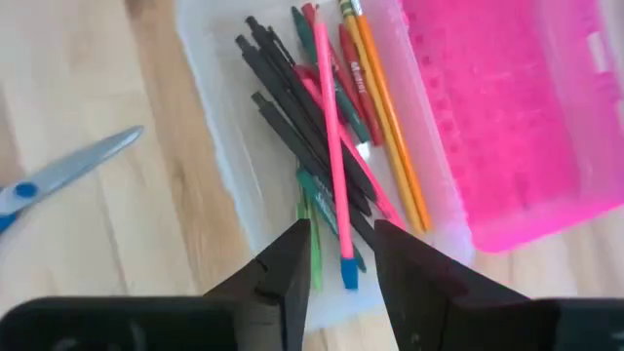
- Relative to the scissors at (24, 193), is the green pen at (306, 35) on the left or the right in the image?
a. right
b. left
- a
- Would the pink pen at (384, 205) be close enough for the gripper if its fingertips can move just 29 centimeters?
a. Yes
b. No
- a
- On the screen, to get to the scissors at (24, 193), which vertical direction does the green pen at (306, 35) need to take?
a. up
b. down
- b
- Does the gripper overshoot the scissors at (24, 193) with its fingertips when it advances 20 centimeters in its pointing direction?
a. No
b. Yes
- b
